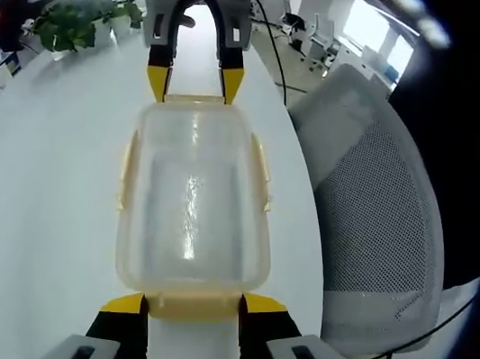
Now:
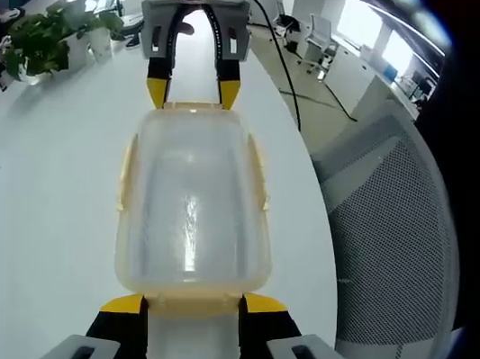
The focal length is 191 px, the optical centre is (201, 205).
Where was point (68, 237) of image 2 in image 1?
[98, 147]
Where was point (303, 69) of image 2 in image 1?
[306, 66]
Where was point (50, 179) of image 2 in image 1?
[84, 116]
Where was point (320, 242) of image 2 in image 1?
[294, 161]
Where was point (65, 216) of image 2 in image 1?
[96, 135]
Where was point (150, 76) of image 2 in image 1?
moved
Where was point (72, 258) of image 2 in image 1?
[98, 160]
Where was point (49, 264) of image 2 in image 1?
[76, 168]
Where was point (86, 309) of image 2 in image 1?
[103, 195]
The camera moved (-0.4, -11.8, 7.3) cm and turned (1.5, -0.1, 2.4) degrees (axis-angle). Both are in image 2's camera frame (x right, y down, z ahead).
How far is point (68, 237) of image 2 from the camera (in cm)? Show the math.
Match in image 1: (98, 147)
Lens distortion: too large to triangulate
Depth ≈ 19.2 cm
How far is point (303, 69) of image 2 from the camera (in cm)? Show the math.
Match in image 1: (306, 66)
Lens distortion: too large to triangulate
Depth ≈ 218.5 cm
